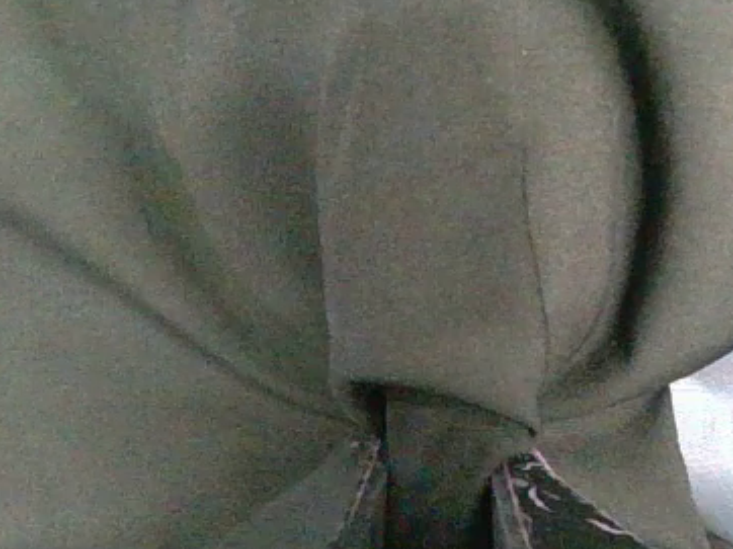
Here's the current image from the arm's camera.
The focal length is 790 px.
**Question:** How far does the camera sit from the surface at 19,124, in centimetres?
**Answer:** The camera is 17.4cm from the surface at 19,124.

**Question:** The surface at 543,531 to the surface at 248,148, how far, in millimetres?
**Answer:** Roughly 84mm in a straight line.

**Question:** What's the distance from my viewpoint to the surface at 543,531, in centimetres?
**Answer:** Close to 8.4cm.

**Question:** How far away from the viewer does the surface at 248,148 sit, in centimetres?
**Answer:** Approximately 13.9cm.

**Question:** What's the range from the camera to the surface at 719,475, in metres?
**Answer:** Close to 0.162m.

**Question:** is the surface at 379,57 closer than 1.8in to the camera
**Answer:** no

